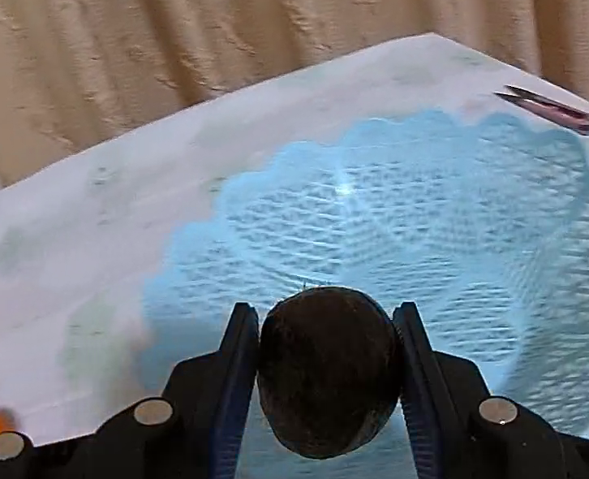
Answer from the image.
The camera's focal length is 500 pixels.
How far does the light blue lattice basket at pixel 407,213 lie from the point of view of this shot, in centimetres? Approximately 27.0 cm.
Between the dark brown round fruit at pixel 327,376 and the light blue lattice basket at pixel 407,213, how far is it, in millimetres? Approximately 178 mm.
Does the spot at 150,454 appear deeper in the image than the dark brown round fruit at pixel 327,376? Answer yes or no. No.
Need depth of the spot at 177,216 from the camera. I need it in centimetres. Approximately 36.7 cm.
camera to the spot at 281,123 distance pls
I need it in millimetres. Approximately 435 mm.
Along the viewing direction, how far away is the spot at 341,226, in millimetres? Approximately 275 mm.
